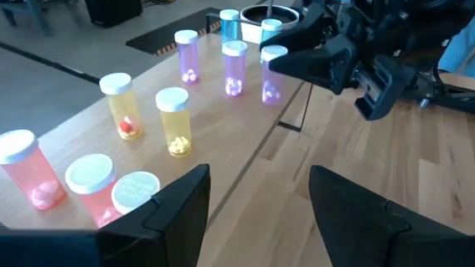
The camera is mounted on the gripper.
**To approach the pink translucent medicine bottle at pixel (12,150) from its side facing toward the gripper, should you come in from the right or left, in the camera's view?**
right

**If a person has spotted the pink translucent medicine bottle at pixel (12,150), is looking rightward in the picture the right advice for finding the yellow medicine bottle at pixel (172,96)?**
yes

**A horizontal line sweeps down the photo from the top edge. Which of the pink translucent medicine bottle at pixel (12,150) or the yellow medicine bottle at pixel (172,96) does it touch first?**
the yellow medicine bottle

